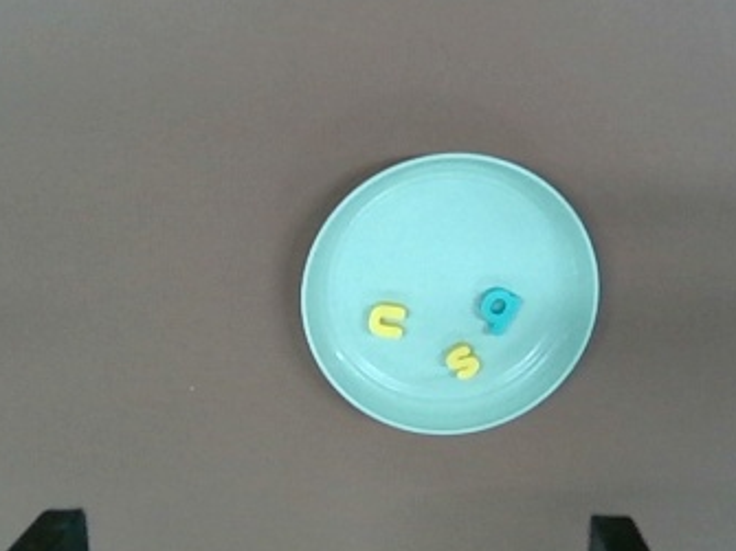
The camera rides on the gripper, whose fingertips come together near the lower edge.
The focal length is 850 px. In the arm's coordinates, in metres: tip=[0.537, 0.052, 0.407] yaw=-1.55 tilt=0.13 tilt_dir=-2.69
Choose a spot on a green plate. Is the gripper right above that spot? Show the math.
Green plate: at (420, 246)
Spot straight below the gripper: (345, 170)
Error right in the image ≈ 0.050 m
Error up in the image ≈ -0.053 m
Image right, in the arm's axes = (cos(yaw), sin(yaw)) = (cos(-1.55), sin(-1.55)) = (0.021, -1.000)
Image up, in the arm's axes = (-sin(yaw), cos(yaw)) = (1.000, 0.021)
Move = error right × image right + error up × image up = 0.050 × (0.021, -1.000) + (-0.053) × (1.000, 0.021) = (-0.052, -0.051) m
New position = tip + move = (0.537, 0.052) + (-0.052, -0.051) = (0.485, 0.001) m
Length of the move = √((-0.052)² + (-0.051)²) = 0.073 m
Lined up (within 0.02 m)? 0.073 ≥ 0.02, so no
